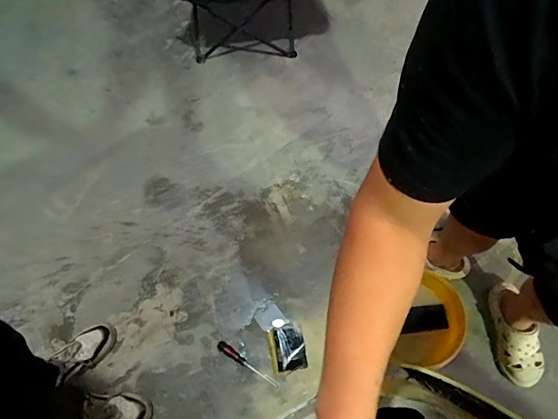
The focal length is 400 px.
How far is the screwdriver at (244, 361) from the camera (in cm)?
122.2
